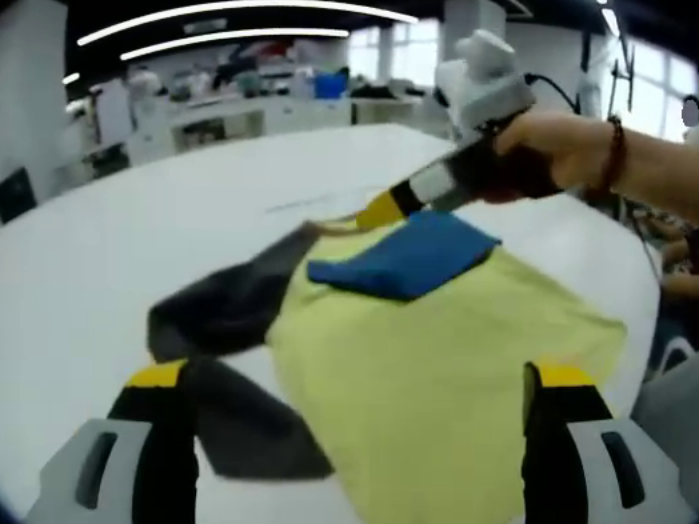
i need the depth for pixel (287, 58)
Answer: approximately 5002 mm
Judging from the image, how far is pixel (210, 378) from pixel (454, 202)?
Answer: approximately 231 mm
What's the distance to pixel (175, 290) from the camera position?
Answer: approximately 302 mm
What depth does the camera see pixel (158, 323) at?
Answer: approximately 195 mm
